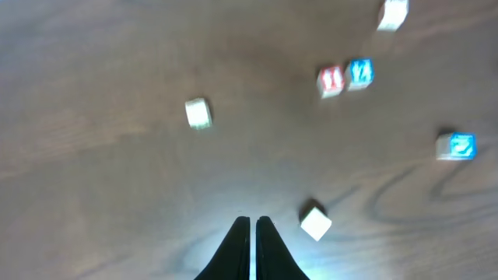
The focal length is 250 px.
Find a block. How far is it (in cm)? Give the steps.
Position in the image: (455, 144)
Opposite edges: (456, 132), (456, 159)
Apparent span = 159 − 132 = 27 px
Real span ≈ 3.7 cm
Distance from the camera = focal length × real span / apparent span = 250 × 3.7 / 27 = 34.3 cm
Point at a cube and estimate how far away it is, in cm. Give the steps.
Position in the image: (196, 106)
Opposite edges: (187, 115), (209, 111)
Apparent span = √((209 − 187)² + (115 − 111)²) = 22 px
Real span ≈ 3.5 cm
Distance from the camera = focal length × real span / apparent span = 250 × 3.5 / 22 = 39.8 cm
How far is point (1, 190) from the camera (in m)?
0.423
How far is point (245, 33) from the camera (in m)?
0.424
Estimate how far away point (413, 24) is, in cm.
39.8
